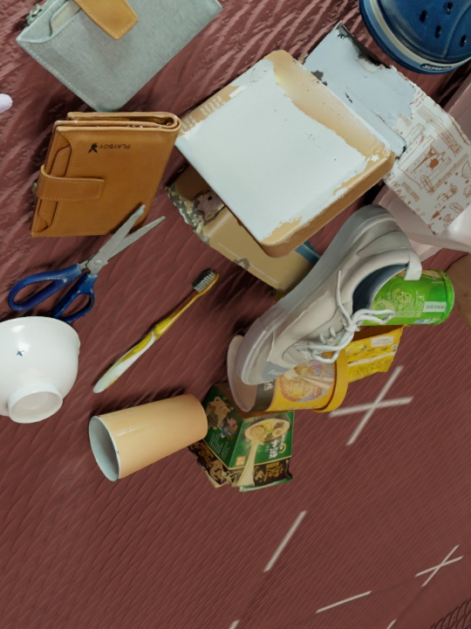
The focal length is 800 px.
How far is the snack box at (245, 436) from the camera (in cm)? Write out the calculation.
Opposite edges: (223, 381), (223, 486)
Actual size parallel to the image plane ~ 13.4 cm
Size in the image = 486 - 381 = 105 px
Distance = focal length * actual size / size in the image = 800 * 13.4 / 105 = 102.1 cm
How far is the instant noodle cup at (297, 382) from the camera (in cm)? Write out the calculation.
Opposite edges: (226, 372), (347, 372)
Actual size parallel to the image plane ~ 14.7 cm
Size in the image = 347 - 226 = 121 px
Distance = focal length * actual size / size in the image = 800 * 14.7 / 121 = 97.2 cm
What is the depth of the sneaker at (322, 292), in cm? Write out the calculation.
Opposite edges: (391, 215), (239, 382)
Actual size parallel to the image plane ~ 23.0 cm
Size in the image = sqrt((391 - 239)**2 + (382 - 215)**2) = 226 px
Distance = focal length * actual size / size in the image = 800 * 23.0 / 226 = 81.4 cm
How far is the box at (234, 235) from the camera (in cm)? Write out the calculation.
Opposite edges: (171, 182), (304, 277)
Actual size parallel to the image plane ~ 16.1 cm
Size in the image = sqrt((304 - 171)**2 + (277 - 182)**2) = 163 px
Distance = focal length * actual size / size in the image = 800 * 16.1 / 163 = 79.0 cm
